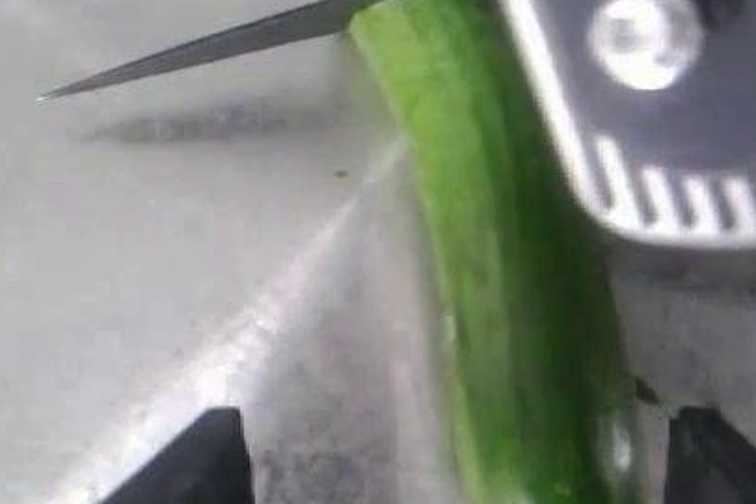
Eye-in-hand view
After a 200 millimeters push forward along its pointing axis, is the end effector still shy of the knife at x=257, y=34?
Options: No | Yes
No
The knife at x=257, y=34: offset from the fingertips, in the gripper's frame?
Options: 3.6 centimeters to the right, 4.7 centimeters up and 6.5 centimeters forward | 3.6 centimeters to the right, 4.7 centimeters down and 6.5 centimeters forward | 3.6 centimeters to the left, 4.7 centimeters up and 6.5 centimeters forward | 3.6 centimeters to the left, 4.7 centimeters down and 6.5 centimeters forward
3.6 centimeters to the left, 4.7 centimeters up and 6.5 centimeters forward
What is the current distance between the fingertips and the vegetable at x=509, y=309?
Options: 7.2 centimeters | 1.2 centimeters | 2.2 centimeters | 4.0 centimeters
2.2 centimeters
